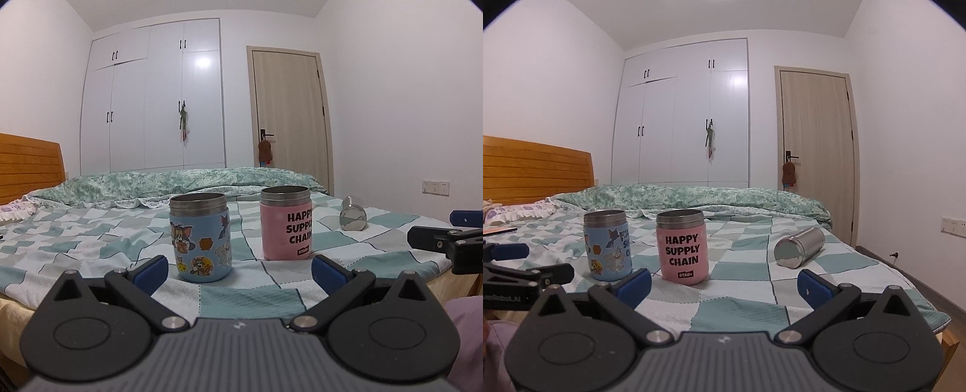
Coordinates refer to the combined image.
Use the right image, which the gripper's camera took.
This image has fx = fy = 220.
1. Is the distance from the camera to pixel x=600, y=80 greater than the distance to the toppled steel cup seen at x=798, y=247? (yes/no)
Yes.
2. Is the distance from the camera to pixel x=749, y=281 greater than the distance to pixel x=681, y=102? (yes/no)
No.
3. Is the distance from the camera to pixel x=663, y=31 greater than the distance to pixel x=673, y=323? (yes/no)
Yes.
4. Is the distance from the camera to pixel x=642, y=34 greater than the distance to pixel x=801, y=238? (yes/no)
Yes.
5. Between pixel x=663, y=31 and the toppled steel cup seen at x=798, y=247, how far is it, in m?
3.18 m.
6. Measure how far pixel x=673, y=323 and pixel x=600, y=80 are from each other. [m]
3.00 m.
